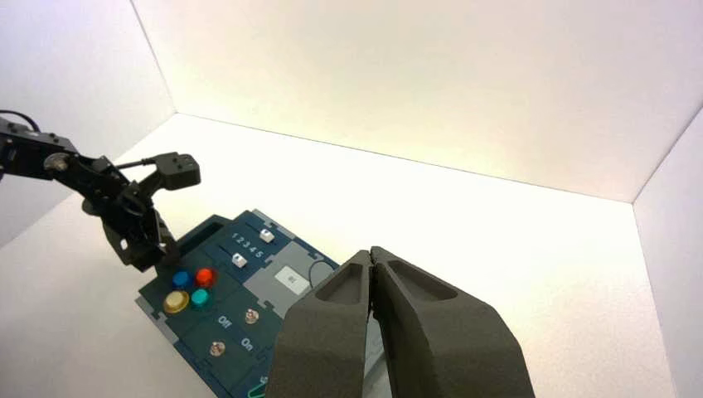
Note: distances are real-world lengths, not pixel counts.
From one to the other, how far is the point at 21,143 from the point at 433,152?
2.154 ft

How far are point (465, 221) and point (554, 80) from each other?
0.280 meters

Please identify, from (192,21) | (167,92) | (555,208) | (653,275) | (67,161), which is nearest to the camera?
(67,161)

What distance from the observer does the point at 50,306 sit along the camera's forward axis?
0.578m

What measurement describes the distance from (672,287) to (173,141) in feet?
3.359

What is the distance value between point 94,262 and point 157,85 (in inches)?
19.75

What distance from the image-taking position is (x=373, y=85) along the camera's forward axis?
0.704 meters

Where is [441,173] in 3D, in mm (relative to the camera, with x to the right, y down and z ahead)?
(205, -59, 759)

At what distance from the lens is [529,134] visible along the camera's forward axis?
651mm

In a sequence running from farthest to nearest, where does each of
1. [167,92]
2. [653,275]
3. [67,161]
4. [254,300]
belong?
[167,92], [653,275], [254,300], [67,161]

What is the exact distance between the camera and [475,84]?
62.7 cm

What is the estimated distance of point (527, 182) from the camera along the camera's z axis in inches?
28.33

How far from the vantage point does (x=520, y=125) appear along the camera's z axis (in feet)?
2.121

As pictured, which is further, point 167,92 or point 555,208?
point 167,92

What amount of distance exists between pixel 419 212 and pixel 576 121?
312 millimetres

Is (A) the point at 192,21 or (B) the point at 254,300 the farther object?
(A) the point at 192,21

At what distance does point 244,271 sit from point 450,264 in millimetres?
336

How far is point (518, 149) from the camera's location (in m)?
0.679

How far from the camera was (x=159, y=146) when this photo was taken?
883 millimetres

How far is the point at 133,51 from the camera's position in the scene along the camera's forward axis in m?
0.829

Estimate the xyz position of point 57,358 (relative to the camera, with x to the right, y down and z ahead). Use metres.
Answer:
(-0.427, 0.234, 0.517)

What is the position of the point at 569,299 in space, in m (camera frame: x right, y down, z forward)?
(0.347, 0.153, 0.542)
